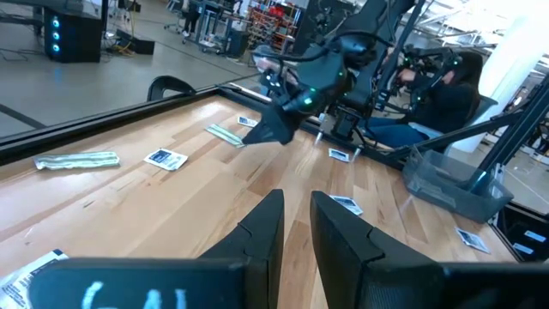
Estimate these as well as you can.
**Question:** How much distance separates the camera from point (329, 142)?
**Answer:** 76 centimeters or so.

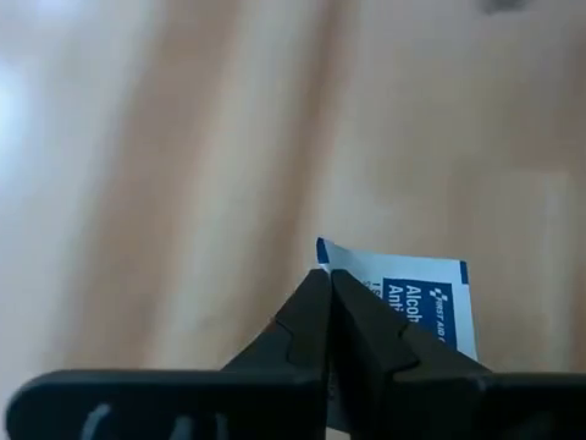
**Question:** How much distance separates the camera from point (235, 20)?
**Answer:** 18 centimeters or so.

